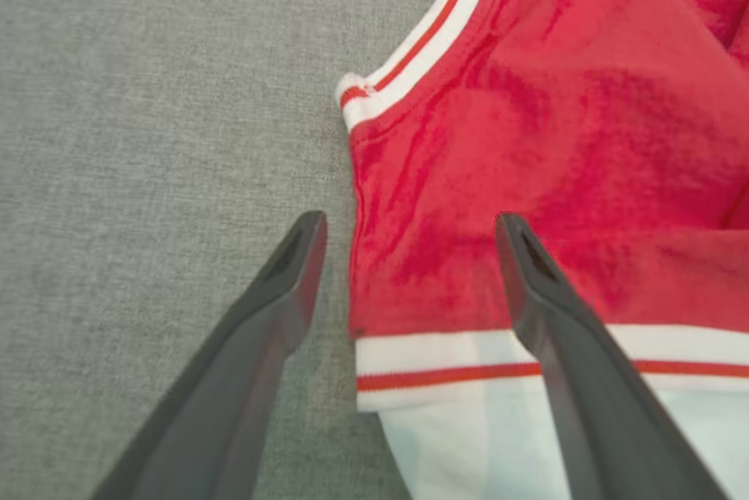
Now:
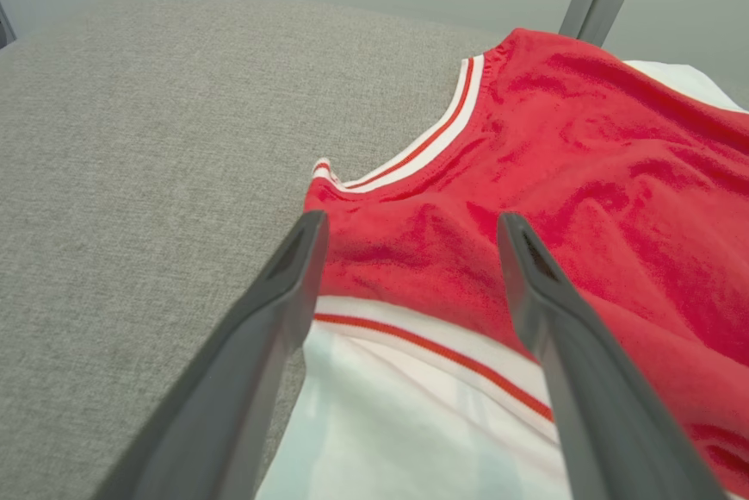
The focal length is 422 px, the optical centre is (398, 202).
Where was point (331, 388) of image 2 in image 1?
hidden
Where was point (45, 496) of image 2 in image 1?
out of view
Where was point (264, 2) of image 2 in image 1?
out of view
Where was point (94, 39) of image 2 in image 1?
out of view
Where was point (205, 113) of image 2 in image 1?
out of view
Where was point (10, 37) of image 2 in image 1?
out of view
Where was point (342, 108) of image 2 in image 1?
out of view
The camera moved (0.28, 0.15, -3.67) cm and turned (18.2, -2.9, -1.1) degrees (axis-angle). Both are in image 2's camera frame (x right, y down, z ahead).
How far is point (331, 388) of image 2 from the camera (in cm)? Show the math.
Match in image 1: hidden, so can't triangulate
Depth ≈ 14.3 cm
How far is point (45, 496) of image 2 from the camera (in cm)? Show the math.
Match in image 1: out of view, so can't triangulate
Depth ≈ 11.5 cm
